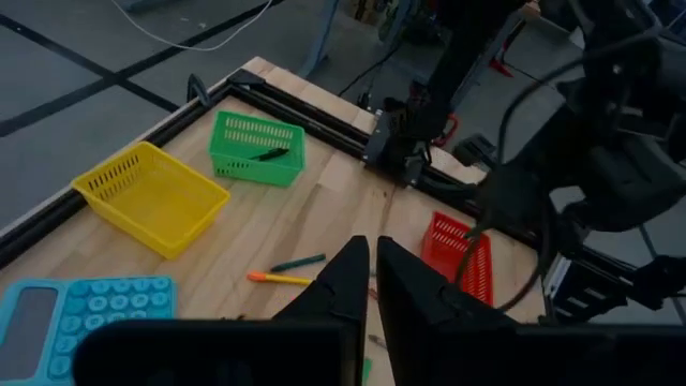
Q: Looking through the wrist camera, on which side of the gripper would you not find the yellow pencil at (x=258, y=277): left or right?
A: Right
Q: Is the statement 'the yellow pencil at (x=258, y=277) is to the left of the gripper, as the camera sees it' true or false?
A: True
